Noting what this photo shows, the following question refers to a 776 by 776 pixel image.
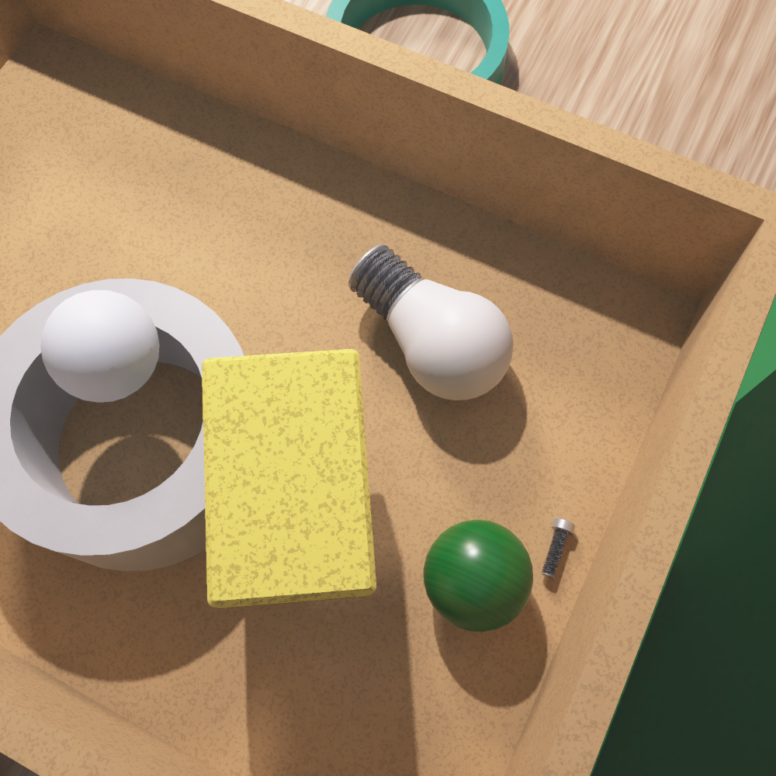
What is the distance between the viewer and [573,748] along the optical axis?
259mm

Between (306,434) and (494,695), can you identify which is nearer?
(306,434)

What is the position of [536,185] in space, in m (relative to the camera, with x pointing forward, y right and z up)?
(0.367, 0.065, 0.089)

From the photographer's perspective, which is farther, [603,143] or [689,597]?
[689,597]

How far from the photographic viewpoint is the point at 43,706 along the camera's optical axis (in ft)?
0.927

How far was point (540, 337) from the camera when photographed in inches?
15.04

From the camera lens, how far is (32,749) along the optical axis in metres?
0.262

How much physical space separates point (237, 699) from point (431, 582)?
94 mm

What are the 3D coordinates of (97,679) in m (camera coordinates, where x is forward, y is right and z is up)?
(0.336, -0.117, -0.118)

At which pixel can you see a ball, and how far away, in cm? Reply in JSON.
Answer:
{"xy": [99, 346], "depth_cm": 29.8}

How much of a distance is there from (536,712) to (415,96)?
25.2cm

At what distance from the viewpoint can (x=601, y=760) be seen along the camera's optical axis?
3.847 ft

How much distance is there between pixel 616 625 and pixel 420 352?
0.130m

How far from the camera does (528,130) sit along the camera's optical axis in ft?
1.105

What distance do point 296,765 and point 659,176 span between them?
270 mm

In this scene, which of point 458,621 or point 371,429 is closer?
point 458,621

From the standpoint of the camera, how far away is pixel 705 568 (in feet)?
3.622

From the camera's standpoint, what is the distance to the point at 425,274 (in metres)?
0.394
